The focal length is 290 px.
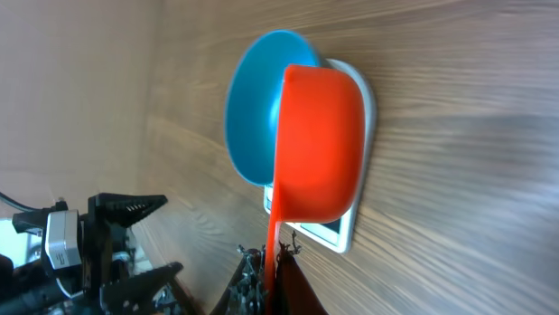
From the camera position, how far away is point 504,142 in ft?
0.786

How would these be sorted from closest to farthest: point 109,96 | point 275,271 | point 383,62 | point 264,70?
point 275,271 → point 383,62 → point 264,70 → point 109,96

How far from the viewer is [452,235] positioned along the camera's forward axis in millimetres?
263

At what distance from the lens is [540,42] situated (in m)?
0.227

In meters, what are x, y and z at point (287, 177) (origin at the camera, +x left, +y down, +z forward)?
(-0.002, 0.006, 0.087)

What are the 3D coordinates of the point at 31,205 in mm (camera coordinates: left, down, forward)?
(722, 138, 836)

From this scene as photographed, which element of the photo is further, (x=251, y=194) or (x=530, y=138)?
(x=251, y=194)

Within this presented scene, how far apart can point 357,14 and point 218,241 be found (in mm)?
451

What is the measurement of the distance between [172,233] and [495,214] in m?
0.691

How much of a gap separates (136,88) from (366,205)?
2.848ft

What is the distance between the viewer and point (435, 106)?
0.926ft

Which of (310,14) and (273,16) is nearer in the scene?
(310,14)

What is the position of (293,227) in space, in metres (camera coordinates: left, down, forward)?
(-0.019, 0.098, 0.410)

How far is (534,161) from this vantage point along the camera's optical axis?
0.225 m

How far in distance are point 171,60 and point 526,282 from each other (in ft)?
2.887

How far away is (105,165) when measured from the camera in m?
0.937

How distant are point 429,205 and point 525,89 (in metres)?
0.123

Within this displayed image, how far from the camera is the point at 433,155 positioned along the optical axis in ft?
0.923

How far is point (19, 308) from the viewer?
0.977ft

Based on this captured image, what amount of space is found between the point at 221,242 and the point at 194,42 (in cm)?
48.9

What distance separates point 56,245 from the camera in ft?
0.844

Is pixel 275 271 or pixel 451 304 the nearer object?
pixel 275 271

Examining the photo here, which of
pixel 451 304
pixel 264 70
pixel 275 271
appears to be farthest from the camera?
pixel 264 70
